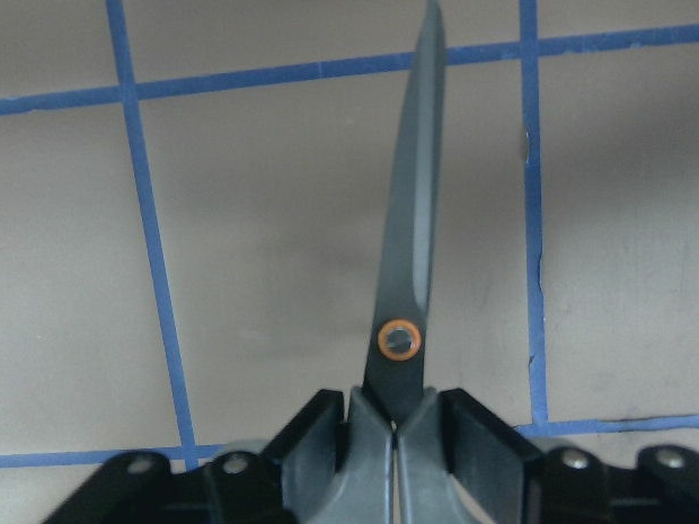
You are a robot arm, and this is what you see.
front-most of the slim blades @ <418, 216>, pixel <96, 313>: the slim blades @ <418, 216>
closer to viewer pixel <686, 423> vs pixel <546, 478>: pixel <546, 478>
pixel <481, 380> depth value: 33.6 centimeters
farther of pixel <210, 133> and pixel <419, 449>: pixel <210, 133>
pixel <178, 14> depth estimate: 31.1 centimeters
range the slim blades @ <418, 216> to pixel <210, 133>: 22.1 centimeters
